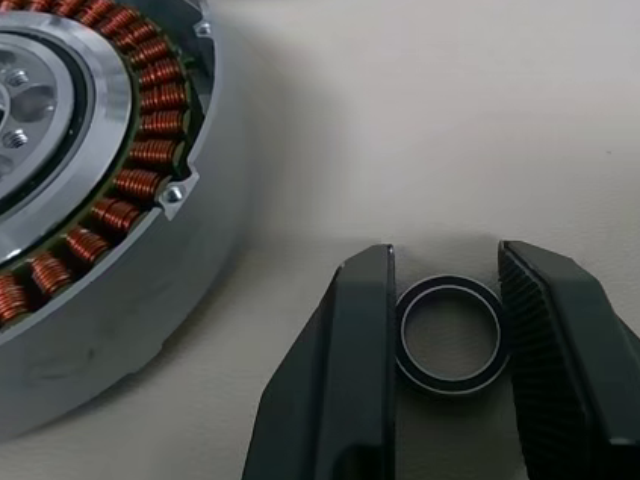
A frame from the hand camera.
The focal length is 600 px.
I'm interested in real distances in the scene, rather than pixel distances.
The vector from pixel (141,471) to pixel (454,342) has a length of 0.051 m.
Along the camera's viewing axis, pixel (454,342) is 0.096 m out.
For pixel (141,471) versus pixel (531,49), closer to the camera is pixel (141,471).
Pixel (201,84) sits 0.107 m from the camera.
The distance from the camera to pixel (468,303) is 0.099 m.
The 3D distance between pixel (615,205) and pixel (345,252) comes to 0.050 m.
